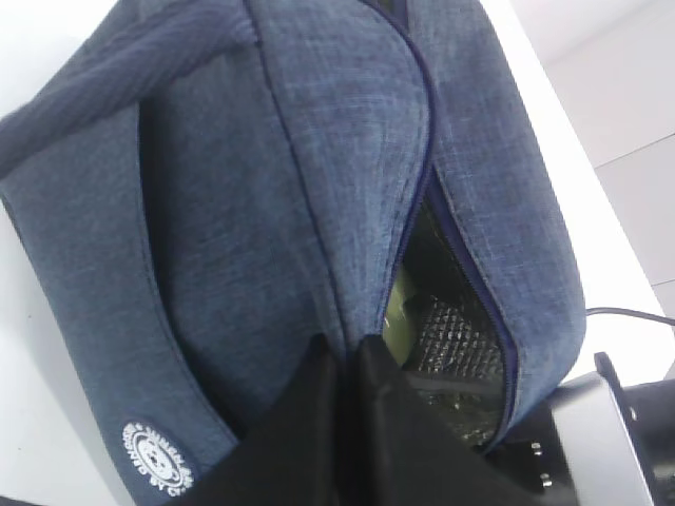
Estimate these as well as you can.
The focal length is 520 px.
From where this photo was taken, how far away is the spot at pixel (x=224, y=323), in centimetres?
12.6 cm.
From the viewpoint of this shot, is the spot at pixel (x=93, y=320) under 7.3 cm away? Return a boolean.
False
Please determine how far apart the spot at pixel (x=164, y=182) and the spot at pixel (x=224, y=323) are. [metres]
0.038 m.
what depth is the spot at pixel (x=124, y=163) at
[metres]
0.133 m.
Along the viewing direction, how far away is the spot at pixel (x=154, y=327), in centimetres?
13.8 cm.
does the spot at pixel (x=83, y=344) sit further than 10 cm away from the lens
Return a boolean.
True
